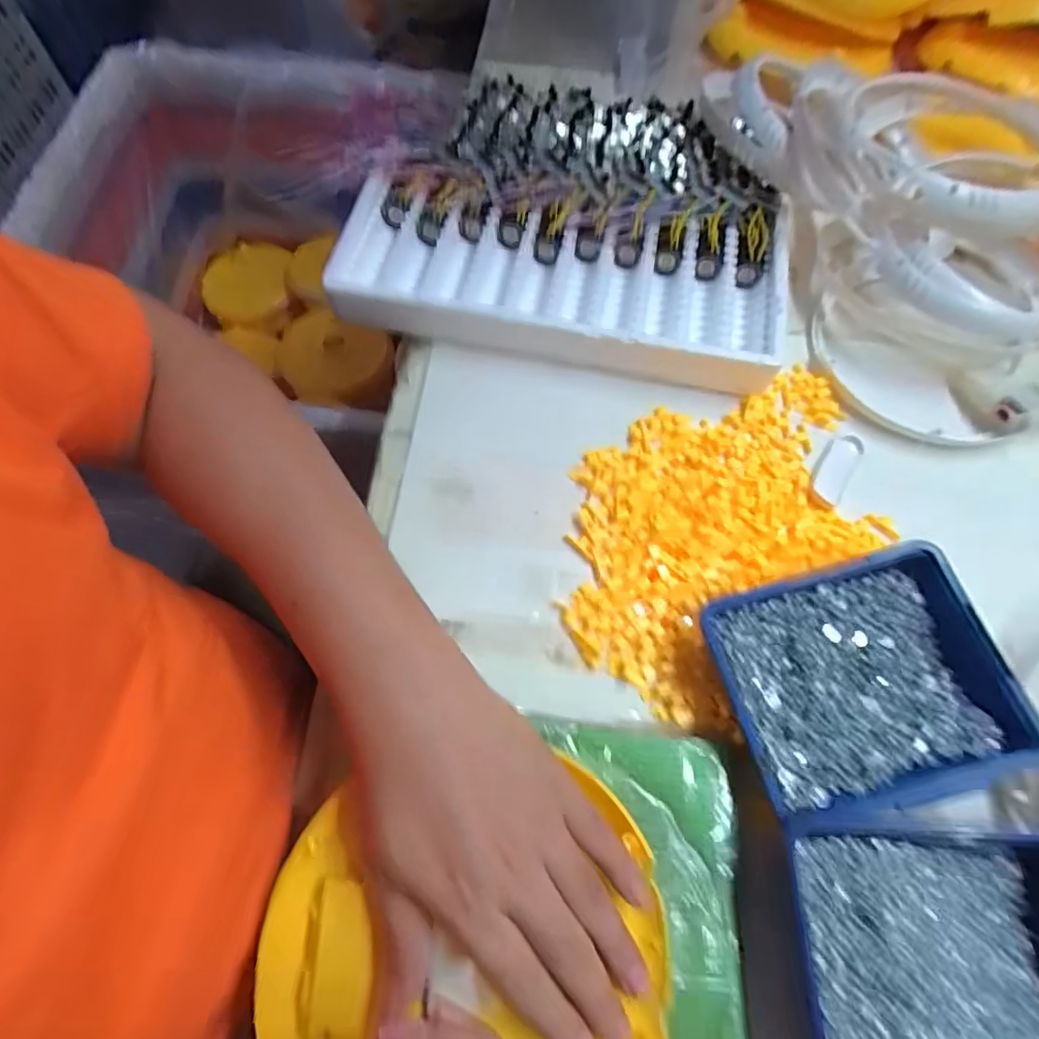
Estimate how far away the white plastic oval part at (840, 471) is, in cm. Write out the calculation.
Edge pixels: (853, 435), (821, 501)
Physical size ~ 5.2 cm
Apparent size = sqrt((853 - 821)**2 + (501 - 435)**2) = 73 px
Focal length ~ 580 px
Distance from the camera = focal length * physical size / apparent size = 580 * 5.2 / 73 = 41.3 cm
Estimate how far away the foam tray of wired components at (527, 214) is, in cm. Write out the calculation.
Edge pixels: (339, 234), (786, 316)
Physical size ~ 37.3 cm
Apparent size = sqrt((786 - 339)**2 + (316 - 234)**2) = 454 px
Distance from the camera = focal length * physical size / apparent size = 580 * 37.3 / 454 = 47.7 cm
